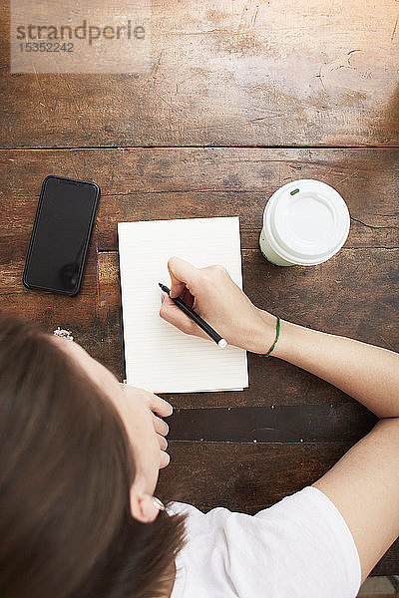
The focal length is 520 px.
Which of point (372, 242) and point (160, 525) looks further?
point (372, 242)

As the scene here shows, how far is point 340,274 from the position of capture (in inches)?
36.3

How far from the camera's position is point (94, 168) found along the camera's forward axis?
2.97ft

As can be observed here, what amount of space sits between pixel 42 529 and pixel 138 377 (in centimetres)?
42

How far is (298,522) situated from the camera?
727 millimetres

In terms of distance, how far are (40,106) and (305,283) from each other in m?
0.56

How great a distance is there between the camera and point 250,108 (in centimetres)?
92

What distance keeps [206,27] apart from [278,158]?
0.26m

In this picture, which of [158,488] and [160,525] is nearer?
[160,525]

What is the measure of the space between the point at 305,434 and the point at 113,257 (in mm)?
462

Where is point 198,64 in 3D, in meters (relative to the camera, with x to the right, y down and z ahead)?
(0.00, -0.42, 0.91)

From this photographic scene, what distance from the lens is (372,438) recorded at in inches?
33.8

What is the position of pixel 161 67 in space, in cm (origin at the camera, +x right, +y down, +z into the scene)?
(-7, -41, 91)

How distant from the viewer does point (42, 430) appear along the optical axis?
0.49 meters

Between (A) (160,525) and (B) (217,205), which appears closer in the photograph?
(A) (160,525)

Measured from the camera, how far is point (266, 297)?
3.01ft

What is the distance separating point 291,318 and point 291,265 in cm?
9

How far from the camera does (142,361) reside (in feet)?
2.93

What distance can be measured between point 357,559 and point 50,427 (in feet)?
1.59

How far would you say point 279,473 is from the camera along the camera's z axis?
91 cm

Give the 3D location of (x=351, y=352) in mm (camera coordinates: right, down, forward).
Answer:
(256, 90, 867)
